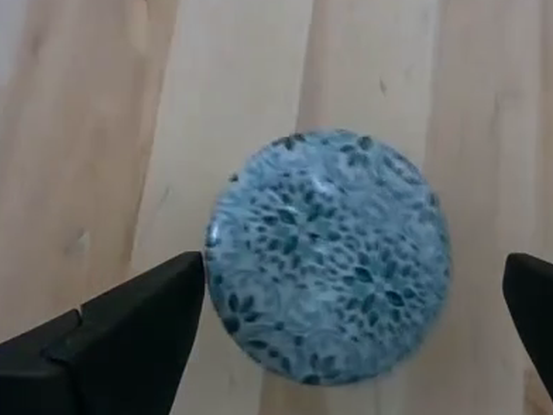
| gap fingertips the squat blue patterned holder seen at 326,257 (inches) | 0.5 |
